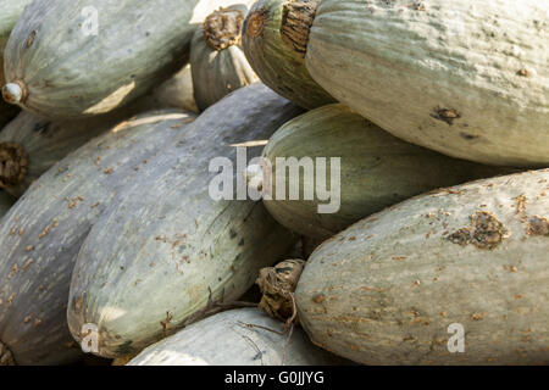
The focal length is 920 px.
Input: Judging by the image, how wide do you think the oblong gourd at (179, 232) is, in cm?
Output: 18.2 cm.
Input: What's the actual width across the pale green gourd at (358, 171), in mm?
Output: 121 mm.
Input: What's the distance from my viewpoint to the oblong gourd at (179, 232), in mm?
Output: 1045 mm.
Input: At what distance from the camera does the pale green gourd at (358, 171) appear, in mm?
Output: 984 mm.
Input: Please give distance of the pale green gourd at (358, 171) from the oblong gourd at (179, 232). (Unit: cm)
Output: 21.6 cm.
